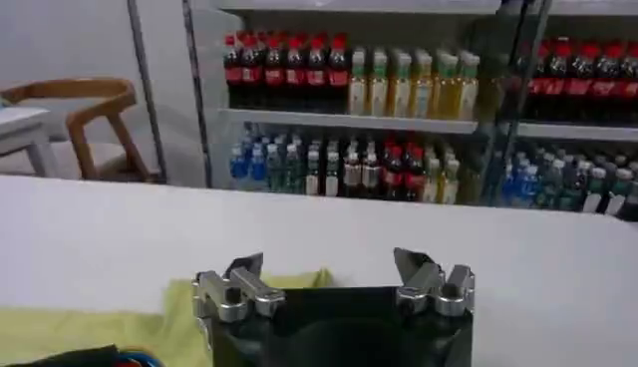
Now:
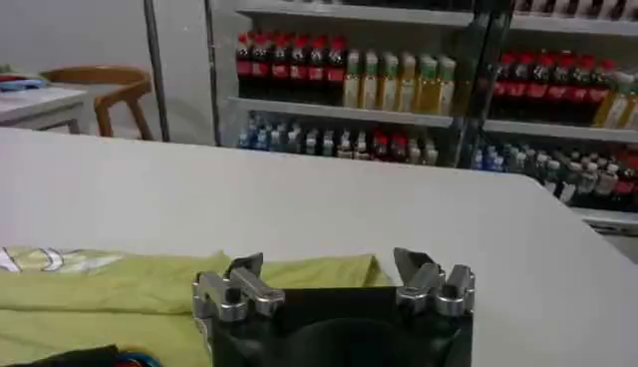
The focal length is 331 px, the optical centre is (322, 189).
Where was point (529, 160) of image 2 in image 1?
[568, 167]
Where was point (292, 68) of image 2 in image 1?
[288, 72]
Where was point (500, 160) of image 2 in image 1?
[534, 169]
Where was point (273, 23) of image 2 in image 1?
[265, 21]
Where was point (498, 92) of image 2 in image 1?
[533, 90]
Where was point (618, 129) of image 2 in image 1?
out of view
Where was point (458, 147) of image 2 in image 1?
[485, 156]
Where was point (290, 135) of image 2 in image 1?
[289, 148]
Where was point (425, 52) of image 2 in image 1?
[442, 47]
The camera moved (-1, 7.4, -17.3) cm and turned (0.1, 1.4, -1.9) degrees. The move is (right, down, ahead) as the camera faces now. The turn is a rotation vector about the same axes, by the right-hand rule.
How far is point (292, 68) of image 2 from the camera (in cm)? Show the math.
Same point in image 1: (288, 72)
Lens distortion: small
With the camera's turn undone = (288, 72) rotated by (-0.1, -1.4, 1.9) degrees = (284, 71)
Disparity in x = 284 - 292 = -8 px, too small to triangulate
Depth by eye ≈ 127.6 cm
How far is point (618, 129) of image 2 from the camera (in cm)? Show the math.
Same point in image 1: out of view, so can't triangulate
Depth by eye ≈ 122.5 cm
